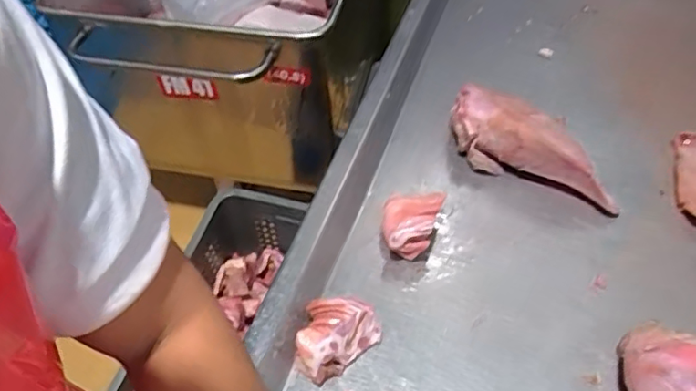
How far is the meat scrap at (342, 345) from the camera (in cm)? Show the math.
Edges: (321, 298), (321, 385)
True size ≈ 8.3 cm
Size in the image = 385 - 298 = 87 px
Focal length ≈ 590 px
Distance from the camera = focal length * true size / size in the image = 590 * 8.3 / 87 = 56.3 cm
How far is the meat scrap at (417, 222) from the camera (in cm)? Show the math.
Edges: (412, 194), (412, 260)
True size ≈ 7.0 cm
Size in the image = 260 - 194 = 66 px
Distance from the camera = focal length * true size / size in the image = 590 * 7.0 / 66 = 62.6 cm
